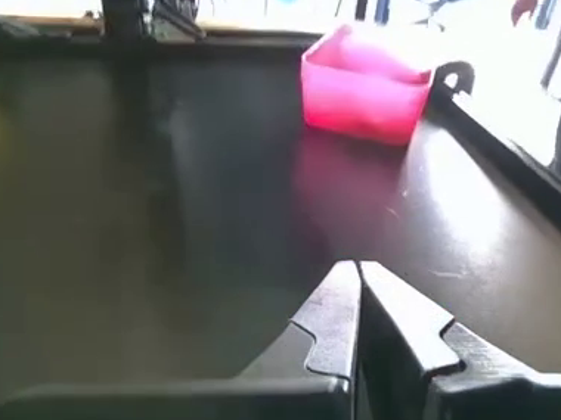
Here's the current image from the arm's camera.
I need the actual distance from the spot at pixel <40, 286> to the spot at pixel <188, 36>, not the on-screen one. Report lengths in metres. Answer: They're about 0.430 metres apart.
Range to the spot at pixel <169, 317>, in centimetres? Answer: It's 28.6 centimetres away.
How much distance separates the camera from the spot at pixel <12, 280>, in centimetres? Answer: It's about 30.2 centimetres away.
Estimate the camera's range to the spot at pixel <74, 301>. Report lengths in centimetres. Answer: Its depth is about 29.2 centimetres.
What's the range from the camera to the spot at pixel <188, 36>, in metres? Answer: 0.630 metres, roughly.
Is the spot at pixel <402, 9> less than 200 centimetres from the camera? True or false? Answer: False.
